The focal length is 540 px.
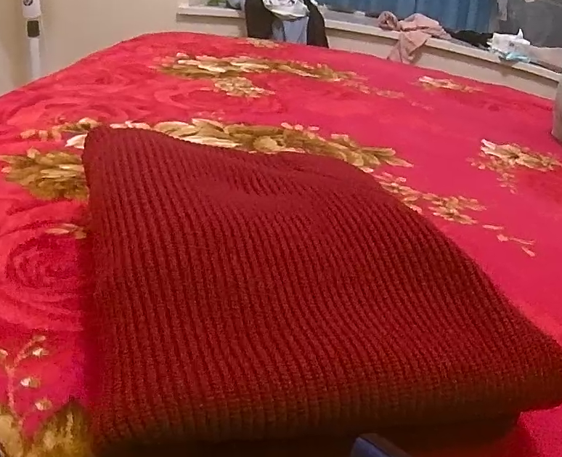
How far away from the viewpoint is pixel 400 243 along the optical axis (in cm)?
30.9

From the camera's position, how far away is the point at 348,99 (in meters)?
1.01

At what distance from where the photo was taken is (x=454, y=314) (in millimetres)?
273

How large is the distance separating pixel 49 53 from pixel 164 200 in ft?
6.59

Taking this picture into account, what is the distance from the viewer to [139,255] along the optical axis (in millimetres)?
271

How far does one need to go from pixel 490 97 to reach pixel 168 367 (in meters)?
1.37

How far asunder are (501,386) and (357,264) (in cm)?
10.0

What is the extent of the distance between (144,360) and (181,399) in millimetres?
26

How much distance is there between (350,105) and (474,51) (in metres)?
1.31

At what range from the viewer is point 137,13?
6.541 feet

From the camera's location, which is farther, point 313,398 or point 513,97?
point 513,97

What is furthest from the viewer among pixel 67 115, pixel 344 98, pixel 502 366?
pixel 344 98

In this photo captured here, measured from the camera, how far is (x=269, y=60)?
4.187 feet

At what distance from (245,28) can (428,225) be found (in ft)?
6.15

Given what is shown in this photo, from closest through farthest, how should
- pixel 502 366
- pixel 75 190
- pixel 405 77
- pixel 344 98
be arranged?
pixel 502 366
pixel 75 190
pixel 344 98
pixel 405 77

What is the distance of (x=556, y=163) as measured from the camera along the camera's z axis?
92.5 centimetres

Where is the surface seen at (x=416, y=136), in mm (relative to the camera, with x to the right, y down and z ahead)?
(222, -152, 857)

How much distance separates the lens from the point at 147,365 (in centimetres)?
22.2

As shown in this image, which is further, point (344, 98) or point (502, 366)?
point (344, 98)

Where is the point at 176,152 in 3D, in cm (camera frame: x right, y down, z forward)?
(-7.4, -5.6, 38.7)

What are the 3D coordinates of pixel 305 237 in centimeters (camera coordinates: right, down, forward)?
(1.3, 0.5, 29.9)

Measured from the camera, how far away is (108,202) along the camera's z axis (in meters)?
0.32

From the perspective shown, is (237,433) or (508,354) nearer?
(237,433)
